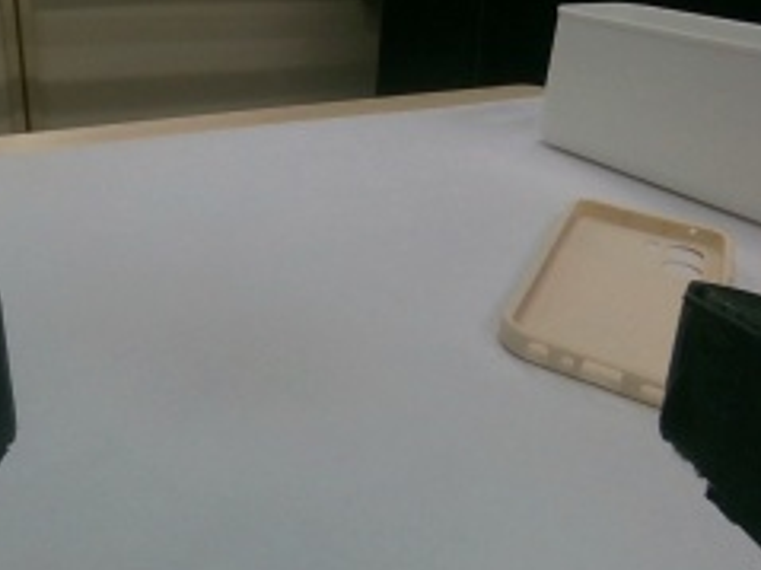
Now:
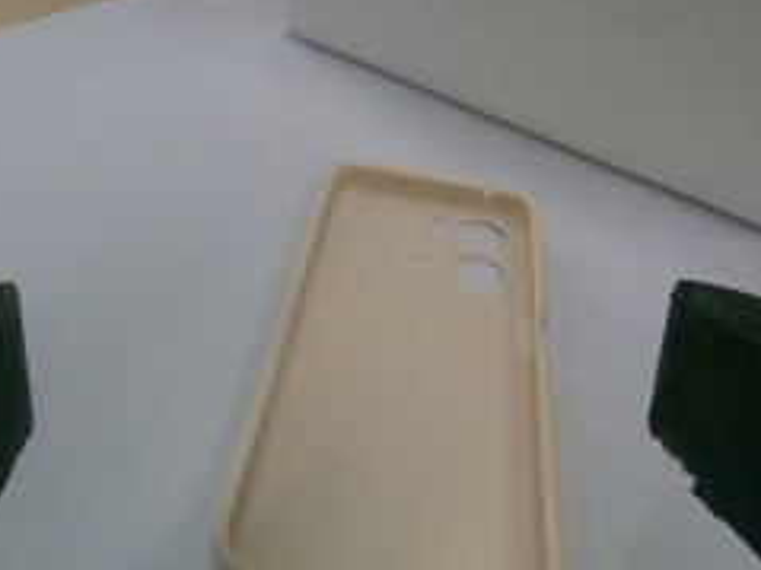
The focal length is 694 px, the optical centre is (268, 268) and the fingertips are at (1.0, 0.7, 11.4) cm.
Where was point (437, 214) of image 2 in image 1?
[651, 239]
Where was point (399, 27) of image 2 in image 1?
[632, 135]
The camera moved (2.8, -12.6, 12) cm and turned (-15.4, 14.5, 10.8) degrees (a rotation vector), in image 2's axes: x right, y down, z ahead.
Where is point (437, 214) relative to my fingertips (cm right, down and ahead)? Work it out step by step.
In image 1: (651, 239)
Lens distortion: small
Without the rotation = (651, 239) rotated by (15.4, -14.5, -10.8) degrees = (433, 4)
Parallax in y = 4 − 214 = -210 px
Pixels from centre = 4 − 268 = -264 px
Depth = (focal length × move down − pixels from centre × move ahead) / parallax = (694 × (-12.6) − (-264) × 12) / (-210) = (-8744.4 − (-3168)) / (-210) = -5576.4 / (-210) = 26.6 cm
Right of the camera = (x − centre x) × depth / focal length = (437 − 268) × 26.6 / 694 = 6.5 cm
Down from the camera = (y − centre y) × depth / focal length = (214 − 268) × 26.6 / 694 = -2.1 cm
From the fingertips = (right, down, depth) − fingertips = (6.5, -2.1, 26.6) − (1.0, 0.7, 11.4) = (5.5, -2.8, 15.2) cm
Between the fingers? no
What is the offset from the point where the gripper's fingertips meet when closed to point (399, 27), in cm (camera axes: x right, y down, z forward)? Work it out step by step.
In image 1: (632, 135)
Lens distortion: small
Without the rotation = (632, 135) rotated by (15.4, -14.5, -10.8) degrees = (407, -104)
Parallax in y = -104 − 27 = -131 px
Pixels from centre = -104 − 268 = -372 px
Depth = (focal length × move down − pixels from centre × move ahead) / parallax = (694 × (-12.6) − (-372) × 12) / (-131) = (-8744.4 − (-4464)) / (-131) = -4280.4 / (-131) = 32.7 cm
Right of the camera = (x − centre x) × depth / focal length = (399 − 268) × 32.7 / 694 = 6.2 cm
Down from the camera = (y − centre y) × depth / focal length = (27 − 268) × 32.7 / 694 = -11.4 cm
From the fingertips = (right, down, depth) − fingertips = (6.2, -11.4, 32.7) − (1.0, 0.7, 11.4) = (5.2, -12.1, 21.3) cm
Between the fingers? no
